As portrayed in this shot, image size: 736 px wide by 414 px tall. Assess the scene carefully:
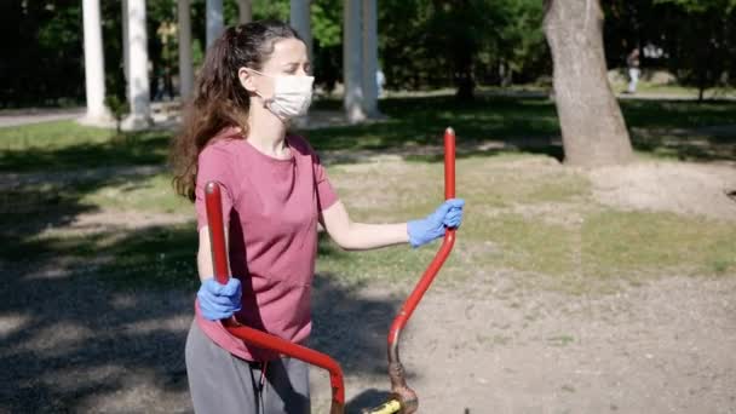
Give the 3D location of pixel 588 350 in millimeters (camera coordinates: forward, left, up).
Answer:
(6012, -1372, -891)

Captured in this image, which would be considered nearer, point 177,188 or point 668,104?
point 177,188

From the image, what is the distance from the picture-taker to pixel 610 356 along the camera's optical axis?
590 centimetres

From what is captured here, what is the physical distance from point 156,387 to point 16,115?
85.9ft

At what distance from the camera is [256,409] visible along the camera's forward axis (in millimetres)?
3076

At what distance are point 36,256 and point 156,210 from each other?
8.18 feet

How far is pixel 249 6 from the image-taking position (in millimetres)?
24203

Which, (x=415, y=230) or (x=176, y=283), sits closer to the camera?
(x=415, y=230)

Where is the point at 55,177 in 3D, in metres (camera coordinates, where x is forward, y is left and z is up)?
(14.21, 4.60, 0.44)

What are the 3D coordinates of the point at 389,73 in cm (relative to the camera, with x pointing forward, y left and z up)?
(4078, -89, 564)

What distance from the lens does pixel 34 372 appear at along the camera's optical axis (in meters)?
5.66

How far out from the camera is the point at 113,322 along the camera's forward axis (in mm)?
6695

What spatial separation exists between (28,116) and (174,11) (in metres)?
11.6

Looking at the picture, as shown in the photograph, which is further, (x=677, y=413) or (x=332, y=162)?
(x=332, y=162)

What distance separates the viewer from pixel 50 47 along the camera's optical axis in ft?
122

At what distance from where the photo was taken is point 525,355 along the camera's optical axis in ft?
19.5

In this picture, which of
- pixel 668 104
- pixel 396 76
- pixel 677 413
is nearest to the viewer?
pixel 677 413

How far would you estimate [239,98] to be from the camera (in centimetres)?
304

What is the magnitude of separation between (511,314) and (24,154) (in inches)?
506

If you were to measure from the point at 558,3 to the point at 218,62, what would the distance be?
1116 centimetres

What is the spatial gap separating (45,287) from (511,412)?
14.4ft

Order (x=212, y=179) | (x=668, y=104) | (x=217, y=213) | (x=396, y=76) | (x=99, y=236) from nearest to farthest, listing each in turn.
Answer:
(x=217, y=213), (x=212, y=179), (x=99, y=236), (x=668, y=104), (x=396, y=76)

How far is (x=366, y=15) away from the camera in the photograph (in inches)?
962
